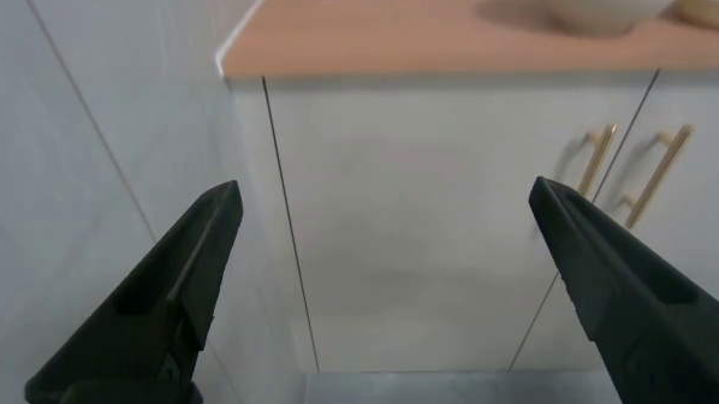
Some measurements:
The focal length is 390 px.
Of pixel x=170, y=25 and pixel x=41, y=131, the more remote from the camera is pixel x=170, y=25.
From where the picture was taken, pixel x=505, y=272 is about 0.567 m away.
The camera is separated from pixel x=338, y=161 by 0.433 m.
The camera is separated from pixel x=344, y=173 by 0.444 m.
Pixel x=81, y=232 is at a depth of 0.184 m.
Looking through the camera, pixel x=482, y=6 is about 0.490 m away.
